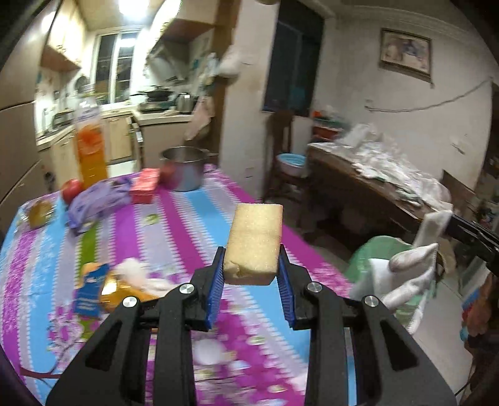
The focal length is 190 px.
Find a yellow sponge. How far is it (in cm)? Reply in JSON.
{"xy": [252, 253], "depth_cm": 10.5}
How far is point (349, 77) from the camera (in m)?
1.573
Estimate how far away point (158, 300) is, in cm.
6.9
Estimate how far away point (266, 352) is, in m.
0.193
